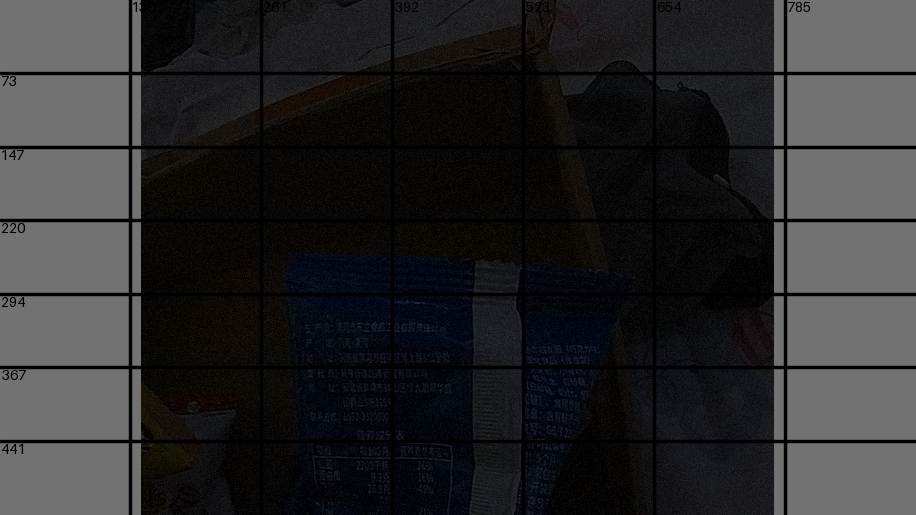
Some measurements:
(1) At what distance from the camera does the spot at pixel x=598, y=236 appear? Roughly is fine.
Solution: 5 inches
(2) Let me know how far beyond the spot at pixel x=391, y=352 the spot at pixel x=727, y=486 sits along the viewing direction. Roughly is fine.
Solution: 4 inches
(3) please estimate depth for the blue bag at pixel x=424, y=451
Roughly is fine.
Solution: 3 inches
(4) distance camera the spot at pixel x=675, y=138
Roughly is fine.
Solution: 10 inches
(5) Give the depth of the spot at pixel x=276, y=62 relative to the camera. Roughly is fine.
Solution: 25 inches
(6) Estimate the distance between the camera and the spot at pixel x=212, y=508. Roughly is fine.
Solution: 8 inches
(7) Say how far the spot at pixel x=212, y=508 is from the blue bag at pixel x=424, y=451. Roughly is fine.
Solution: 7 inches
